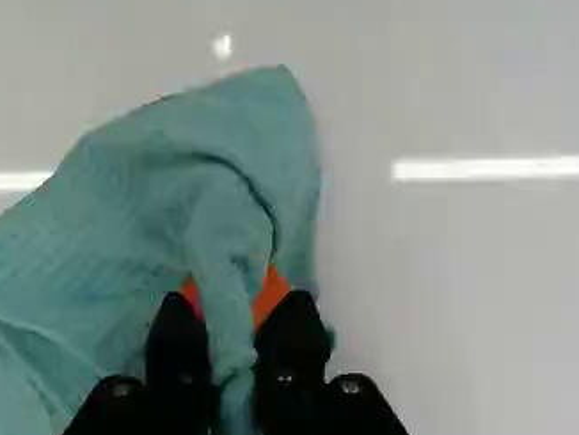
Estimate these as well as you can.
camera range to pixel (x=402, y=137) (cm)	26.4
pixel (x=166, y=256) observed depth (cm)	19.0
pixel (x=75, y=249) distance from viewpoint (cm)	18.8
